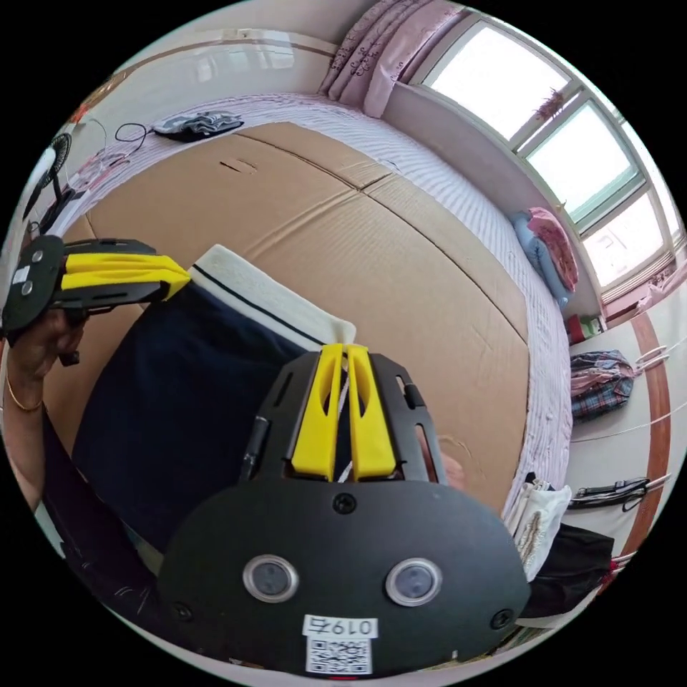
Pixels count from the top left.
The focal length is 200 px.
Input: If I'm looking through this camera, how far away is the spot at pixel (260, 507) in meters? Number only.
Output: 0.042
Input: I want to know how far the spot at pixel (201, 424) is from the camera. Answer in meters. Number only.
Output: 0.165
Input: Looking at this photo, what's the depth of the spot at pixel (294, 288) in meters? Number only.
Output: 0.277
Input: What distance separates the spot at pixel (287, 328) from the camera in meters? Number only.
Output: 0.206
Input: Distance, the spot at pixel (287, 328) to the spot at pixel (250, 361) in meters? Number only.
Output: 0.052
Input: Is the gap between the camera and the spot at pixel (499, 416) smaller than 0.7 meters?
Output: Yes
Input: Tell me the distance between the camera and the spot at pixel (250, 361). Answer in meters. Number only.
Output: 0.190
